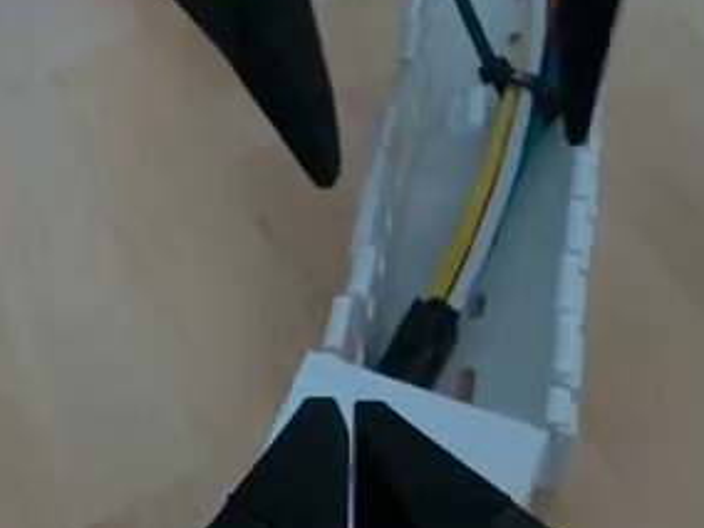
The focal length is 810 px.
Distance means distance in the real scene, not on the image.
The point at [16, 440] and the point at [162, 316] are 56 mm apart.
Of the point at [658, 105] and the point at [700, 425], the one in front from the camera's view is the point at [700, 425].
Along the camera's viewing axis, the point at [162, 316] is 243 mm out.
